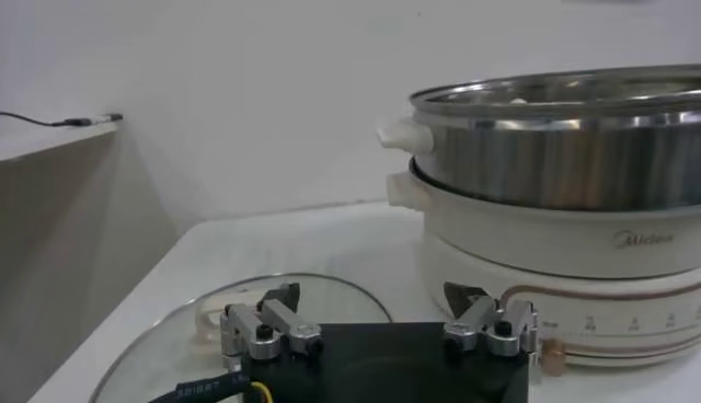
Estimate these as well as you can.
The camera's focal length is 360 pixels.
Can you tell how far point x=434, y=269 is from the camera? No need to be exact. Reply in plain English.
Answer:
37 centimeters, roughly.
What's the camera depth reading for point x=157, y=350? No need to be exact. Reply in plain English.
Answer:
Close to 37 centimeters.
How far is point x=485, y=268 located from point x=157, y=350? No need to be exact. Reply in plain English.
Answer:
Approximately 34 centimeters.
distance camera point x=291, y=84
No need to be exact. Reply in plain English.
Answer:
63 centimeters or so.
